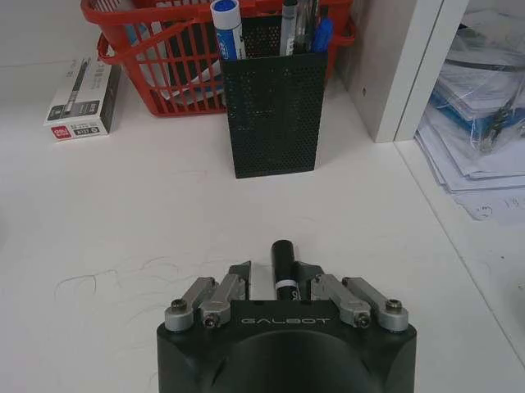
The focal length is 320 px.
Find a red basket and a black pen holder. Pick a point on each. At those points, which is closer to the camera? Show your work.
Red basket: pixel (175, 82), depth: about 31.3 cm
Black pen holder: pixel (274, 92), depth: about 22.5 cm
Depths: 22.5 < 31.3
Answer: black pen holder
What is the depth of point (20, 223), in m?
0.266
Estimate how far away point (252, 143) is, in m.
0.259
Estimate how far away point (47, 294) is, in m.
0.225
